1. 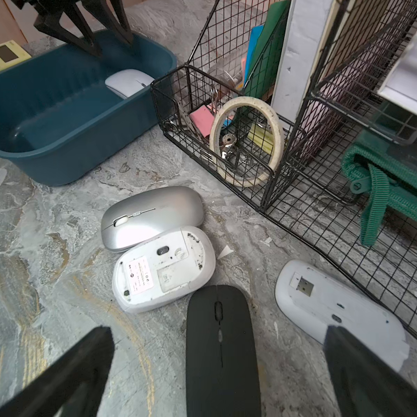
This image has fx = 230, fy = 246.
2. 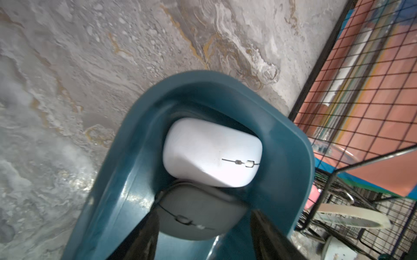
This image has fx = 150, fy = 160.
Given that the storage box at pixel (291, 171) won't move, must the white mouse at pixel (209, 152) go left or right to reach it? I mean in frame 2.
Right.
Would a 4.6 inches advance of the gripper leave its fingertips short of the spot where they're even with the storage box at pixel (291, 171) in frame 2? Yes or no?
No.
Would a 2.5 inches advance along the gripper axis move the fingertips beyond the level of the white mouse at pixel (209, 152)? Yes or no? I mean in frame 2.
Yes.
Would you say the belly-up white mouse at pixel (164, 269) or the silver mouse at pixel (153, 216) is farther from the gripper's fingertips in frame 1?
The silver mouse.
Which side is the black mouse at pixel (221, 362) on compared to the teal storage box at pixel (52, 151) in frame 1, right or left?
Right.
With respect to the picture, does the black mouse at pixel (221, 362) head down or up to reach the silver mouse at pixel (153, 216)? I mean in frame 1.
Up.
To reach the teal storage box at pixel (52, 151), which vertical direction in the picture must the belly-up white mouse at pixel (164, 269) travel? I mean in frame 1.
Up.
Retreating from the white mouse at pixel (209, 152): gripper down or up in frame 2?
Down.
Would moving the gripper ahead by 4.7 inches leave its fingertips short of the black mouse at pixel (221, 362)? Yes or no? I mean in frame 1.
No.
